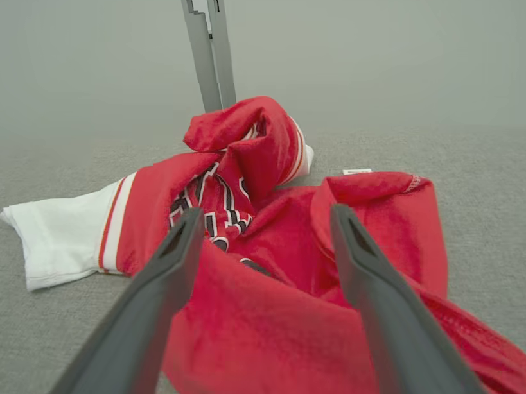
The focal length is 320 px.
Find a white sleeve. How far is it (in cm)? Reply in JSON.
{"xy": [57, 224], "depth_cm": 24.4}
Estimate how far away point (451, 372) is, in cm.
5.6
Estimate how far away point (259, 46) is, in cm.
60.1
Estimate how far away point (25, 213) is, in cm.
25.4
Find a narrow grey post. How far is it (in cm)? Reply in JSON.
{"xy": [208, 51], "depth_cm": 62.7}
